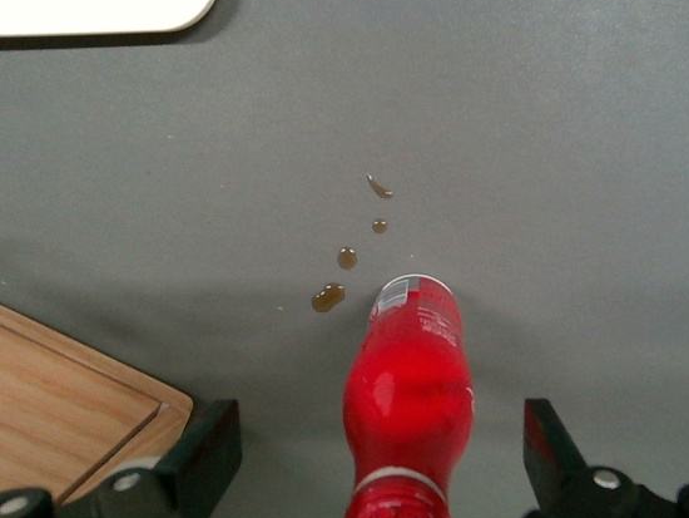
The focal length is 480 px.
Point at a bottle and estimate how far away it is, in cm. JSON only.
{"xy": [407, 399], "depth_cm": 16.4}
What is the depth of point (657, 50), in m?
0.264
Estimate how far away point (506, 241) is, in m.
0.286
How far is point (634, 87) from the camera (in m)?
0.268
